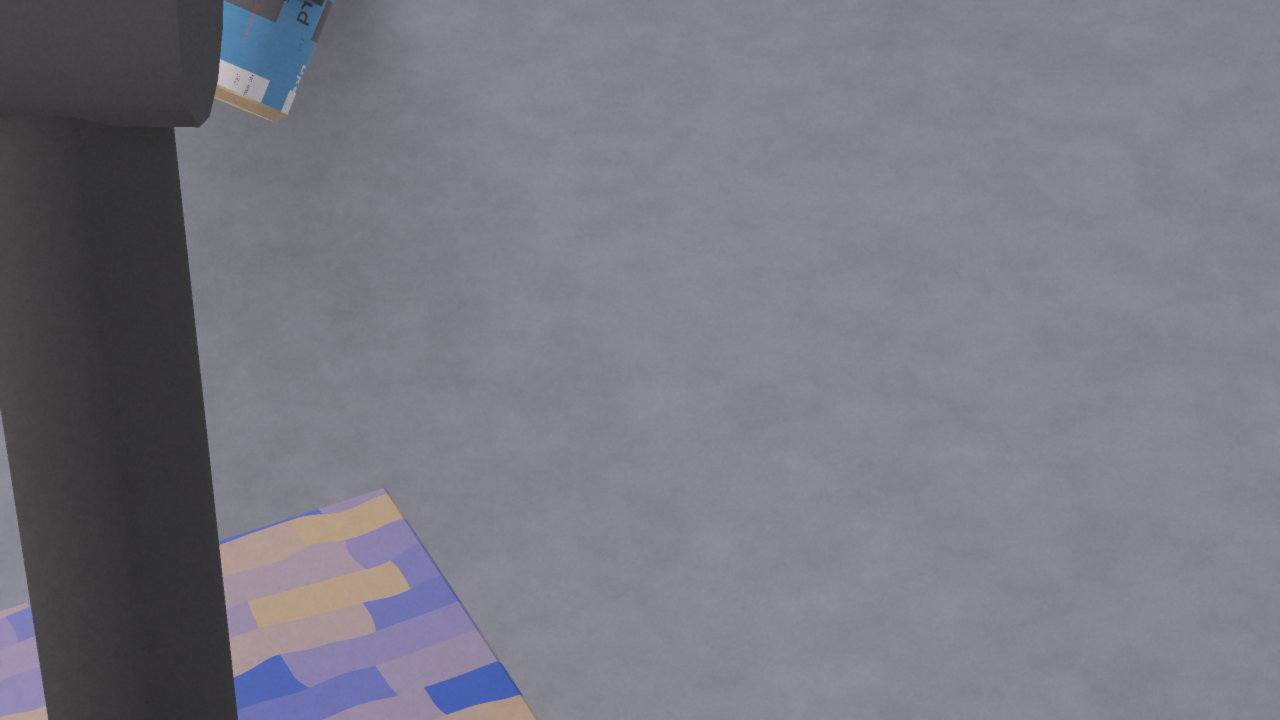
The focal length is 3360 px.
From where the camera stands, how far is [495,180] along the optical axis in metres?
3.266

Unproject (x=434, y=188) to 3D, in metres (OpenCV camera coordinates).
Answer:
(-0.199, -0.166, 3.257)

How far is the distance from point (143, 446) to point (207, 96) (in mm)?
129

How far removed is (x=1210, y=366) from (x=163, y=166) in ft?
6.831

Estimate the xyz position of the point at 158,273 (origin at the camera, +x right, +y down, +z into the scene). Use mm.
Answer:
(-154, -28, 1076)

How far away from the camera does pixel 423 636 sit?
154.0 cm

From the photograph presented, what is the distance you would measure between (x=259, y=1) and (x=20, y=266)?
1.193ft

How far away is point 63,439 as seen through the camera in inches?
43.23

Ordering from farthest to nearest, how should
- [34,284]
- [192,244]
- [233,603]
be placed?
[192,244] > [233,603] > [34,284]

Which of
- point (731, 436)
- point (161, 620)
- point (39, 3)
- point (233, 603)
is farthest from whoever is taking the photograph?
point (731, 436)

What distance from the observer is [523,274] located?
3.149m

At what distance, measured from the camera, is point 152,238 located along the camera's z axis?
106.7cm

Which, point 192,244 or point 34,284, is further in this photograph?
point 192,244

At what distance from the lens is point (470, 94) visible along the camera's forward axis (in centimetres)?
338.1

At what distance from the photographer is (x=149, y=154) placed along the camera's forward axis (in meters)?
1.051

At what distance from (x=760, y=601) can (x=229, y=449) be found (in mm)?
503

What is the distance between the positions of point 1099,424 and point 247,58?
1.677 meters

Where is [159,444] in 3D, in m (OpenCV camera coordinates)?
(-0.159, 0.028, 1.109)

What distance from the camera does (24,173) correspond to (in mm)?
1037

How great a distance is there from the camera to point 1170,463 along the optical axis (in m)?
2.928

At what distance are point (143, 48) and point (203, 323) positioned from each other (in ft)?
6.943

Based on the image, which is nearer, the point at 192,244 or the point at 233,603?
the point at 233,603
